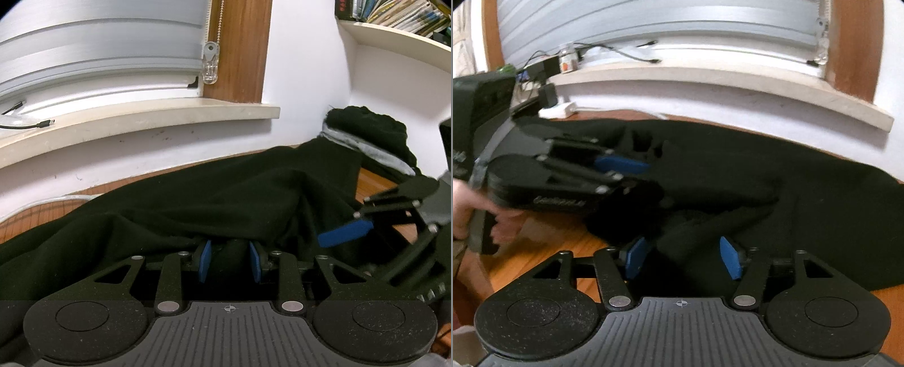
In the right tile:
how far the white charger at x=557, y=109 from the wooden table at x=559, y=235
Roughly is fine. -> 422 millimetres
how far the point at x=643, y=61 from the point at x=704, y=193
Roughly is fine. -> 350 millimetres
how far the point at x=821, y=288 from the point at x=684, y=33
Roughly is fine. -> 494 millimetres
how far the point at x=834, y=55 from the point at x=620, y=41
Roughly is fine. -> 490 millimetres
